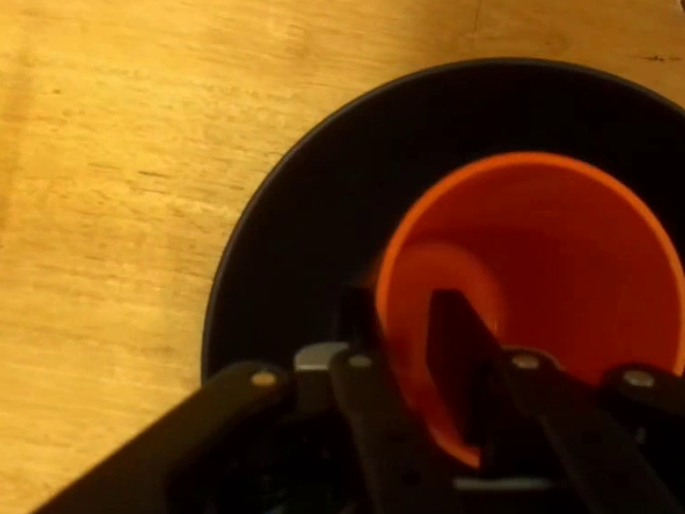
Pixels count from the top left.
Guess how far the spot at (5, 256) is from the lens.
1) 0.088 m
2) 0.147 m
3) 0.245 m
3) 0.245 m

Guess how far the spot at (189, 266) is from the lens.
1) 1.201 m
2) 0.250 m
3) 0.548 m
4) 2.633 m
2) 0.250 m

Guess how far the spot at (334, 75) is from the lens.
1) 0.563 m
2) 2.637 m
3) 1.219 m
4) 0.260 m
4) 0.260 m

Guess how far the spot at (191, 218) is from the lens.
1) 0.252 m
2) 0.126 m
1) 0.252 m

